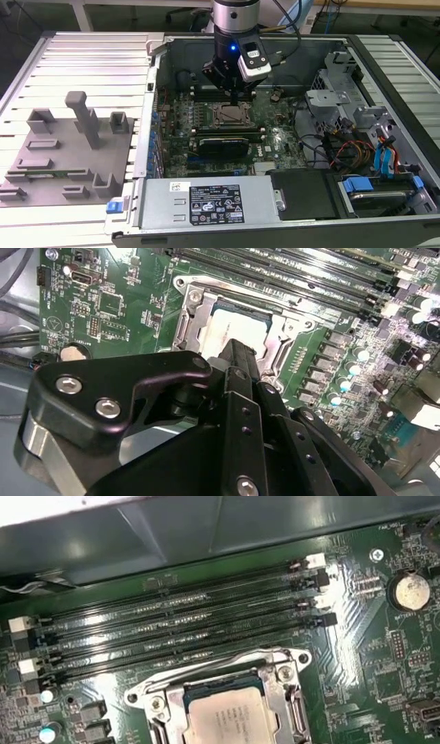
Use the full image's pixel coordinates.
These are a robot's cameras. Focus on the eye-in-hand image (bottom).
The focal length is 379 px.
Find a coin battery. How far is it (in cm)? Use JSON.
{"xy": [409, 590], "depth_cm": 20.7}
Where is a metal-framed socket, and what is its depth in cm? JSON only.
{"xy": [154, 723], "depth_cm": 20.1}
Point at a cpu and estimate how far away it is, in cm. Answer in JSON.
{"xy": [228, 723], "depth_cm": 20.1}
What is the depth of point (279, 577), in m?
0.204
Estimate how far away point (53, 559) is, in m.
0.151
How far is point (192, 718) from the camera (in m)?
0.200
